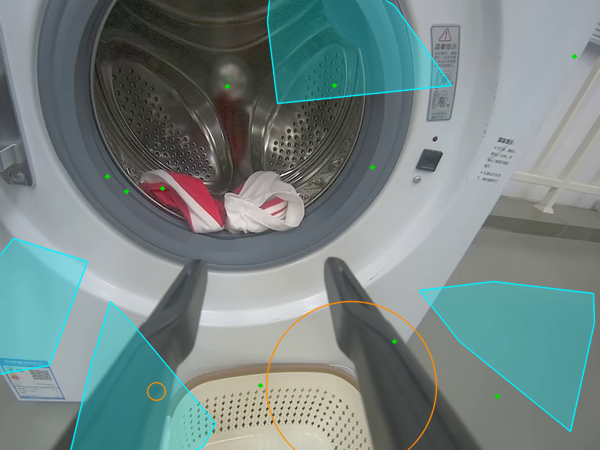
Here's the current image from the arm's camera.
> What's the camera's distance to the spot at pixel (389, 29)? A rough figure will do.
25 cm
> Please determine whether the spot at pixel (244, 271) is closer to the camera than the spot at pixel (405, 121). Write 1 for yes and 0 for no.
0
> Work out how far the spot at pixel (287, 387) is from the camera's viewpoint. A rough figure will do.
47 cm
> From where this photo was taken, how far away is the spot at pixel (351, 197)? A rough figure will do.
34 cm
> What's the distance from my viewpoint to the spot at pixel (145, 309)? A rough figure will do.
36 cm
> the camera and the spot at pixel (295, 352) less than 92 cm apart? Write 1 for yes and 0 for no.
1
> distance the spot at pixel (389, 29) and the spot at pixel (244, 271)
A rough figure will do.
29 cm
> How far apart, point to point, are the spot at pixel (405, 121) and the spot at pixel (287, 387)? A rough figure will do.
40 cm
